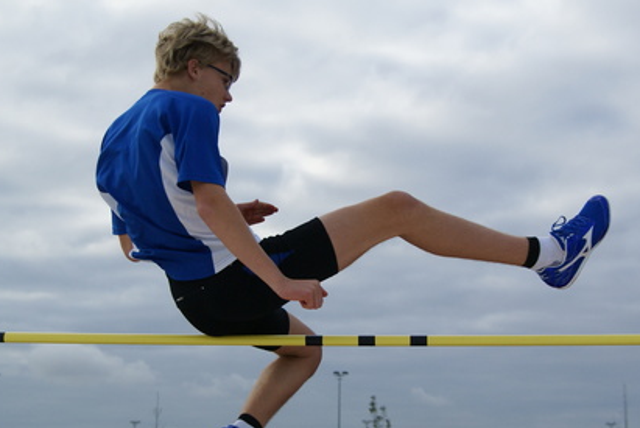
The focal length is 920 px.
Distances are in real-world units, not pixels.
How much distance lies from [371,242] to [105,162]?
0.80 metres

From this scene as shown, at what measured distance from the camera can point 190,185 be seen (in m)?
2.50

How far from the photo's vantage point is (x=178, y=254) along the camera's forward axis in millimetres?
2598

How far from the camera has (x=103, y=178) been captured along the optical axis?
2.65 m

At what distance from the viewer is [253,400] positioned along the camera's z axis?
2822 millimetres

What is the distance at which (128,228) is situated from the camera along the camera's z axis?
2652 millimetres

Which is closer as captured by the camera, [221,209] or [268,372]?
[221,209]

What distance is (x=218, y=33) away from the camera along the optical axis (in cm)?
277

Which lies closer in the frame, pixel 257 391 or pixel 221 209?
pixel 221 209

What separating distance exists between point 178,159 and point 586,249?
1405 mm

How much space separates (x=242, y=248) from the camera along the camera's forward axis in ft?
7.96

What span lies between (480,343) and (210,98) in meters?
1.10

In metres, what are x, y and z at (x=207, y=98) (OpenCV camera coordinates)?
(-0.33, -0.34, 2.73)

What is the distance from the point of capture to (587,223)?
3048mm

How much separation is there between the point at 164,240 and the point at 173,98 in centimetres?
40

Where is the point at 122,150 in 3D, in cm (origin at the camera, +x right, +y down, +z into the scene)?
(-56, -18, 260)

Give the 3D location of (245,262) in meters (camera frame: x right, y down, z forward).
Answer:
(-0.20, 0.13, 2.45)

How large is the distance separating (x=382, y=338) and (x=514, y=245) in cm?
51

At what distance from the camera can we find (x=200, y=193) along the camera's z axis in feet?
7.94

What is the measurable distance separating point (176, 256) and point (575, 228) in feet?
4.31
